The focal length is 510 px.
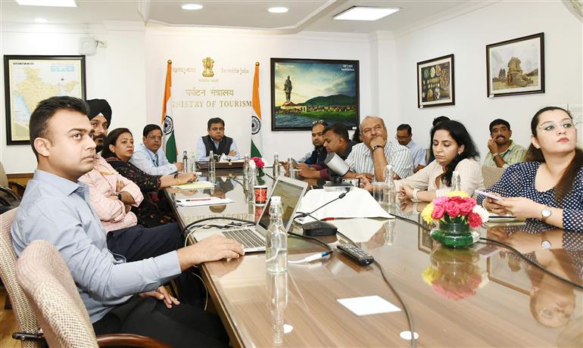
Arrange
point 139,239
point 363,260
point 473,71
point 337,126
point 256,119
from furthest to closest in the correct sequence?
point 256,119
point 473,71
point 337,126
point 139,239
point 363,260

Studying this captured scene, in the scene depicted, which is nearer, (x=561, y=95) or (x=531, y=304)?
(x=531, y=304)

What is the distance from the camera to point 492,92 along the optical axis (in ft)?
20.4

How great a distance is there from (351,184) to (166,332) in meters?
1.82

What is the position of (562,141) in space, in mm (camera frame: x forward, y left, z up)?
(2221, -1184, 140)

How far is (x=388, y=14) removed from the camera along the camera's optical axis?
23.0 feet

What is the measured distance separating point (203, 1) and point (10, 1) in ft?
7.30

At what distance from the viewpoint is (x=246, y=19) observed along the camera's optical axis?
270 inches

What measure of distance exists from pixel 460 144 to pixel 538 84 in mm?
3100

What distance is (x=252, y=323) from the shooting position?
42.6 inches

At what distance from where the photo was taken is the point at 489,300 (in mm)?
1176

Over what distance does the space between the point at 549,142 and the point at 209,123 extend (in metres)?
5.51

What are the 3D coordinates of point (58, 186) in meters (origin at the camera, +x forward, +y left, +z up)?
(1.68, 0.77, -0.04)

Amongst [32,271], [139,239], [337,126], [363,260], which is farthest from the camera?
[337,126]

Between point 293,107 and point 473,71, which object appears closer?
point 473,71

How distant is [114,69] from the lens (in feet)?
22.7

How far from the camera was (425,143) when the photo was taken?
7629mm

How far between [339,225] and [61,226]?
110cm

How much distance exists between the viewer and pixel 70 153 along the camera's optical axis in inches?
66.6

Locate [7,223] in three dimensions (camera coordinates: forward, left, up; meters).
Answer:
(1.58, 0.88, -0.15)

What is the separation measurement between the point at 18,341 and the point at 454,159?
2.77 metres

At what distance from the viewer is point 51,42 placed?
22.9ft

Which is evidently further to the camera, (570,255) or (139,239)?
(139,239)
